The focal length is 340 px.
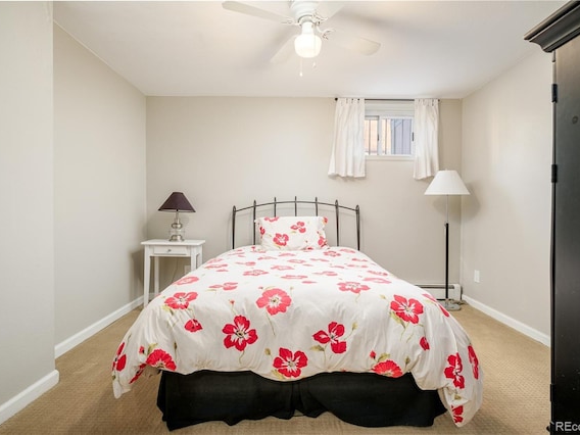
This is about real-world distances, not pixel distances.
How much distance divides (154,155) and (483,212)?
12.1 ft

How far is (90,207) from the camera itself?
287 cm

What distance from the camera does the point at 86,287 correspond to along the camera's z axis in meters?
2.82

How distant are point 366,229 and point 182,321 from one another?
276 centimetres

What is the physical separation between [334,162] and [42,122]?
2.71m

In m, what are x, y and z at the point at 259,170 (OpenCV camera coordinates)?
(-0.35, -0.55, 3.92)

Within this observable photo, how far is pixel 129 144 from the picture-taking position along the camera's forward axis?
3542 millimetres

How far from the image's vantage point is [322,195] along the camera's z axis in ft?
12.9

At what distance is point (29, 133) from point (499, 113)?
3773 millimetres

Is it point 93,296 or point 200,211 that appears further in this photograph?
point 200,211

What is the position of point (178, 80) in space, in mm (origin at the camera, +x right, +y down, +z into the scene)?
(-1124, -1382, 3424)

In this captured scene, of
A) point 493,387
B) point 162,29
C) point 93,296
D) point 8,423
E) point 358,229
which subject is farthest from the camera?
point 358,229

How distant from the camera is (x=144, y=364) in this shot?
1.55 metres

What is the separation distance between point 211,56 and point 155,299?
2110mm

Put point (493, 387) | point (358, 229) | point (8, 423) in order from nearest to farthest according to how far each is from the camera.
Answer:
1. point (8, 423)
2. point (493, 387)
3. point (358, 229)

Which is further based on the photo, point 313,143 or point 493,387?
point 313,143

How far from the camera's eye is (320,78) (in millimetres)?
3310

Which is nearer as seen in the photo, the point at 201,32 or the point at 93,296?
the point at 201,32

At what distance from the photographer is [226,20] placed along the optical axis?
2319mm

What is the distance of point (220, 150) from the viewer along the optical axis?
3909 mm

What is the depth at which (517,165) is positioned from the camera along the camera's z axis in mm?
3004

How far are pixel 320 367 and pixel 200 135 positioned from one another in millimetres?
3077

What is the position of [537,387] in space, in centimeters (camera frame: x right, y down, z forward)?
(147, 101, 199)
